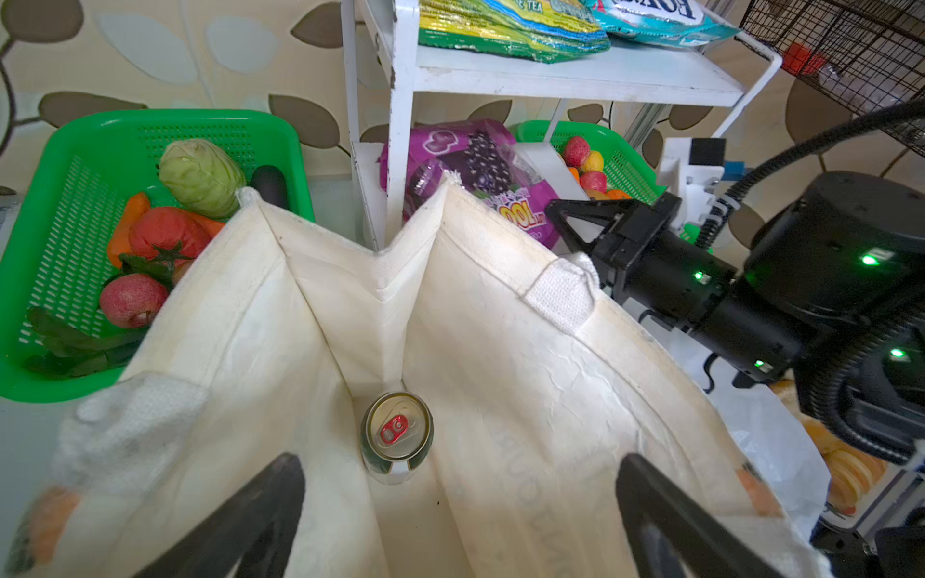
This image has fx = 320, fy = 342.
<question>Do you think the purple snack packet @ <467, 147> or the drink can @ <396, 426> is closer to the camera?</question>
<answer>the drink can</answer>
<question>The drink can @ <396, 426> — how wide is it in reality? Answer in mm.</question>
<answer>approx. 61 mm</answer>
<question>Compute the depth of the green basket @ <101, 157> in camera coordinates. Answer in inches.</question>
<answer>approx. 16.3 in</answer>
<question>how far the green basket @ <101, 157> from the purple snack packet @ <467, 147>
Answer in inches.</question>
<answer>approx. 18.8 in</answer>
